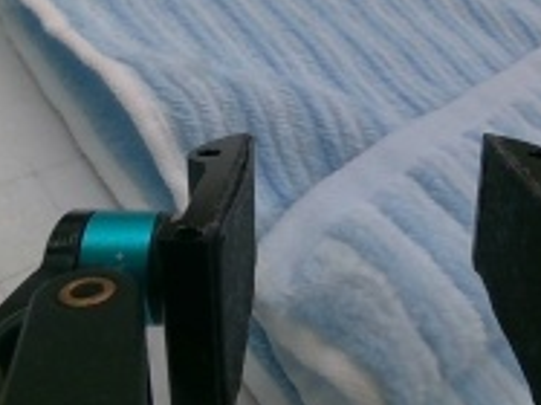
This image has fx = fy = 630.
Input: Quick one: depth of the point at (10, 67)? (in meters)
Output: approx. 0.18 meters
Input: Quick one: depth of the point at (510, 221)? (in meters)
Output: approx. 0.09 meters
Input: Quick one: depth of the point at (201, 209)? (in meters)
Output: approx. 0.08 meters
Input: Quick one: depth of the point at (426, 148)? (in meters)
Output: approx. 0.19 meters
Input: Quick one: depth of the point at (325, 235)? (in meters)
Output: approx. 0.15 meters
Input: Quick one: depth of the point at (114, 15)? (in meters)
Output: approx. 0.20 meters
